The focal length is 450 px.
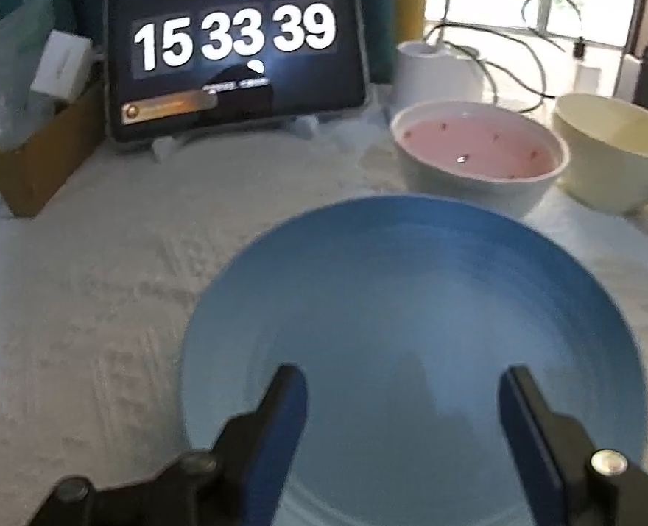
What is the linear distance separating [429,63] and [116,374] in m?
0.353

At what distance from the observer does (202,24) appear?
1.184ft

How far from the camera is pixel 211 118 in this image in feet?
1.251

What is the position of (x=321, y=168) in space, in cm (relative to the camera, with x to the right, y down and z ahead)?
(-0.3, -7.3, 34.7)

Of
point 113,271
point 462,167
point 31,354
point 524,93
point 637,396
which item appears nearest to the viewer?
point 637,396

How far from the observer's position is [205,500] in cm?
7.3

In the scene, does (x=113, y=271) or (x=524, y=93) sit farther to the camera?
(x=524, y=93)

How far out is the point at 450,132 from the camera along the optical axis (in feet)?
1.051

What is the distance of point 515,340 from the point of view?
0.664 feet

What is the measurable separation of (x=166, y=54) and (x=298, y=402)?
363mm

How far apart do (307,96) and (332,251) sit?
216mm

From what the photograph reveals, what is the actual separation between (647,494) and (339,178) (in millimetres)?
304

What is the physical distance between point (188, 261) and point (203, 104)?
0.574 feet

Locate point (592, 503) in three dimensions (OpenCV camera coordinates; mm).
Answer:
(45, 43, 61)

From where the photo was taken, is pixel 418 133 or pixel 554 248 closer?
pixel 554 248

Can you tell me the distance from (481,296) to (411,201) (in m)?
0.062

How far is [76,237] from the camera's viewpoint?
0.296 m

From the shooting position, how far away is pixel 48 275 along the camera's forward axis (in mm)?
268

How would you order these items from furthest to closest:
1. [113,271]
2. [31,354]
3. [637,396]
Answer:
1. [113,271]
2. [31,354]
3. [637,396]

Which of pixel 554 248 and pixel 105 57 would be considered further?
pixel 105 57

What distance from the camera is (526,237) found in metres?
0.214

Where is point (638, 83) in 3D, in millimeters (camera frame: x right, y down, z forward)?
(310, -187, 349)

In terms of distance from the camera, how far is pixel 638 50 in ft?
1.537
